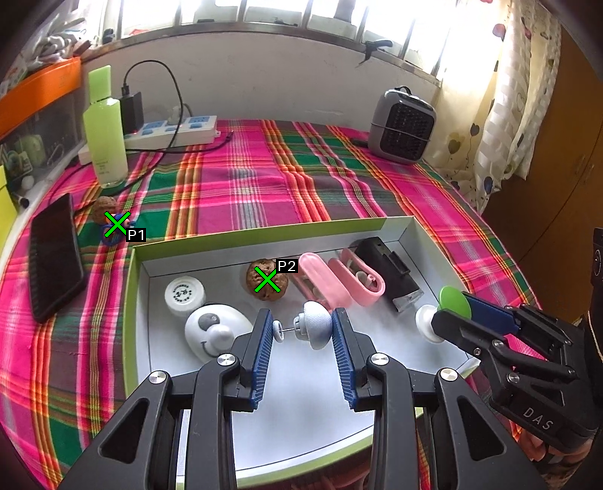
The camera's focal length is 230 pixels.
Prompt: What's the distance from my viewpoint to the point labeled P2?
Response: 145 mm

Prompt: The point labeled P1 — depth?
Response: 157 mm

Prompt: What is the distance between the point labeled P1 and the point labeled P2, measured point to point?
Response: 148 mm

